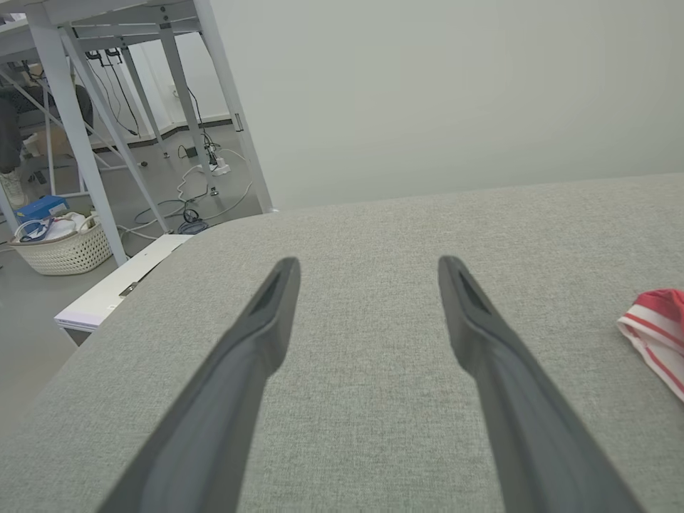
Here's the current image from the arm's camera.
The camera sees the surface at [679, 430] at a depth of 172 millimetres.
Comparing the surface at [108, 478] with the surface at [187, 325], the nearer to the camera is the surface at [108, 478].
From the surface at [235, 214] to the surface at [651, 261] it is 1384 millimetres.
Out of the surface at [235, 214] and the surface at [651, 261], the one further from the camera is the surface at [235, 214].
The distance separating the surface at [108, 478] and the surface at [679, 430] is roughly 331 millimetres.
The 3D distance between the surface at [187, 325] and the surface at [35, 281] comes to 1373 millimetres.
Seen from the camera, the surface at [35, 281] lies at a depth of 1279 millimetres.
